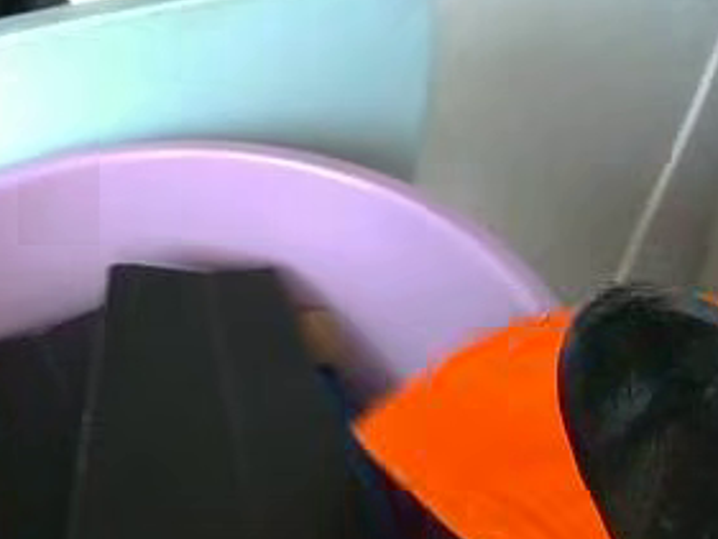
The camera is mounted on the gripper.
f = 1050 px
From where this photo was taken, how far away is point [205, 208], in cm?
~52.6 centimetres

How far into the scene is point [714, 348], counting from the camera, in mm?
~88 millimetres

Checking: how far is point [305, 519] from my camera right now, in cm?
~41.4 centimetres

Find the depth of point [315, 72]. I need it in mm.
~570 millimetres

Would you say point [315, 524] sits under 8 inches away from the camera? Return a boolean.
false

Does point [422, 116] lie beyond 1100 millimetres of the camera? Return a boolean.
false

